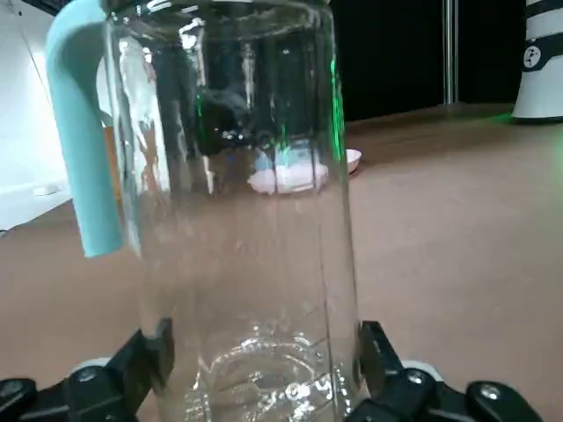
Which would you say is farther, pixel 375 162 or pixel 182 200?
pixel 375 162

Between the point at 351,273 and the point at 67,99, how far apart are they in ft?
0.541

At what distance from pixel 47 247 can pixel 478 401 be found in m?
0.490

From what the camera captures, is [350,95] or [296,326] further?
[350,95]

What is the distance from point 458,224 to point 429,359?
16.7cm

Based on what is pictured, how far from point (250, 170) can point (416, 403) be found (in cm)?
8.9

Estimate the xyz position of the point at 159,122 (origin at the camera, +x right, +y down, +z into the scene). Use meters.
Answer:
(-0.041, -0.031, 0.114)

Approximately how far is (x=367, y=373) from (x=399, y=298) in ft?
0.312

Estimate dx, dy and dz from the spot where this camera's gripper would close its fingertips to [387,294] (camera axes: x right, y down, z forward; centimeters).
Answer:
(7.4, 0.0, 6.0)

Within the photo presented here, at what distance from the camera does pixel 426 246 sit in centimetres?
26.6

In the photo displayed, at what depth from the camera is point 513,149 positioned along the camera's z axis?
501 millimetres

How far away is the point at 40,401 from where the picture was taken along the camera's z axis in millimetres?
95

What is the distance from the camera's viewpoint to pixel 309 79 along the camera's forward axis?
4.59 inches

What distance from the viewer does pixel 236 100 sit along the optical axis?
0.377ft

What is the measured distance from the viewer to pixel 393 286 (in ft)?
0.732

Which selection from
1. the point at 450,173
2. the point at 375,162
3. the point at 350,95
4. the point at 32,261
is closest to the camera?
the point at 32,261

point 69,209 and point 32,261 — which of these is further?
point 69,209

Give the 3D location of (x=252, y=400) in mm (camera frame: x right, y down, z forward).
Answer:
(-12, 73, 134)

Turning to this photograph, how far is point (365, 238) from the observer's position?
0.979 feet

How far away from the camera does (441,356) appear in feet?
0.530

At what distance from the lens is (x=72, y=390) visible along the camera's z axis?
0.092 meters

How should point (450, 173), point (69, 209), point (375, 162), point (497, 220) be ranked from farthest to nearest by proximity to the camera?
point (69, 209) > point (375, 162) > point (450, 173) > point (497, 220)

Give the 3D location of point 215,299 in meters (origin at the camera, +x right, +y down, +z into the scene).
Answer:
(-0.027, 0.033, 0.133)

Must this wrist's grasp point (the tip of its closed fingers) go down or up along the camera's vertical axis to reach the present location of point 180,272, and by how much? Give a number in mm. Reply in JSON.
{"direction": "up", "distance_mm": 29}

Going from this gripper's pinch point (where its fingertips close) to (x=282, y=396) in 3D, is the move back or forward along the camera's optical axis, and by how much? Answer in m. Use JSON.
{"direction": "back", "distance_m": 0.020}

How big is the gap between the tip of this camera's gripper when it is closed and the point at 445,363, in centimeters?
8.6

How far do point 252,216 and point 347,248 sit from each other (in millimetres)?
81
